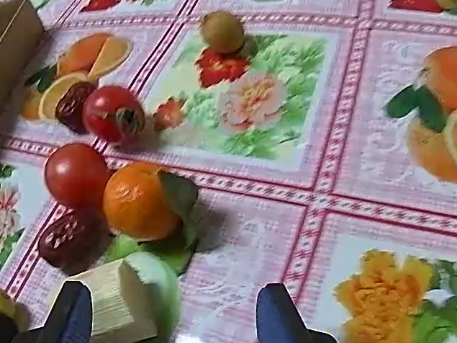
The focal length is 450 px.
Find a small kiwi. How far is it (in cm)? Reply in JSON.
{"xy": [223, 32], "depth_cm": 23.5}
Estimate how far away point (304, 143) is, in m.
0.193
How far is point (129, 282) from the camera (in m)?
0.160
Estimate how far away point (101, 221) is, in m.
0.206
